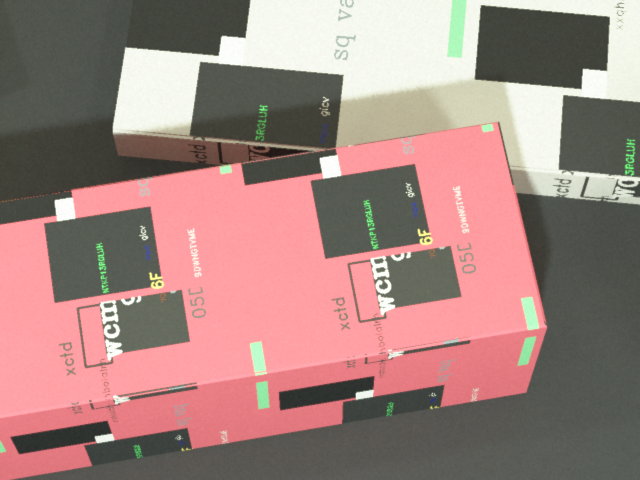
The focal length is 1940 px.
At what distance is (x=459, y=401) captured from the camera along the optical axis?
2.215ft

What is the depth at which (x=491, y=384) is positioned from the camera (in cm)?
66.3

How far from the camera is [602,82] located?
70.2 cm

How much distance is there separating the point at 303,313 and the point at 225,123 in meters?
0.106

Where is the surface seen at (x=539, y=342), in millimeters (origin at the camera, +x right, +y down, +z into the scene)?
(71, 33, 629)

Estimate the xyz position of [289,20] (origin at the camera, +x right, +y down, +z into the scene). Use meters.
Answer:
(-0.011, -0.080, 0.712)

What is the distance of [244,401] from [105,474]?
0.068m

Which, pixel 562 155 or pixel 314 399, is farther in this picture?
pixel 562 155

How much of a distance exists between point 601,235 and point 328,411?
0.406 feet

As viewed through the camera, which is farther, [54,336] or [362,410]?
[362,410]

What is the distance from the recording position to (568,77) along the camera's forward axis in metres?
0.703

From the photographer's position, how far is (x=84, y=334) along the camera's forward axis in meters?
0.614

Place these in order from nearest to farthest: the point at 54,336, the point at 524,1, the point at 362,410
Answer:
the point at 54,336 → the point at 362,410 → the point at 524,1

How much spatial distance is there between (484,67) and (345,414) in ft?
0.454

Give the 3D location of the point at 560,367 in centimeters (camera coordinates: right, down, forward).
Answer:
(8.5, 4.5, 68.4)

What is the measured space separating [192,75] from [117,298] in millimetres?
117

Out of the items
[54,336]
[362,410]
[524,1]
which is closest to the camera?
[54,336]

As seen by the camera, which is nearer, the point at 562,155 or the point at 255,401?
the point at 255,401

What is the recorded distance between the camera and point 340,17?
0.712 metres

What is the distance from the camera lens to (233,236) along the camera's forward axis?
62.7 centimetres

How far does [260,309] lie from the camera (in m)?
0.618

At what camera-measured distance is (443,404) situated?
67.5cm

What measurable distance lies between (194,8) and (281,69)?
0.041m
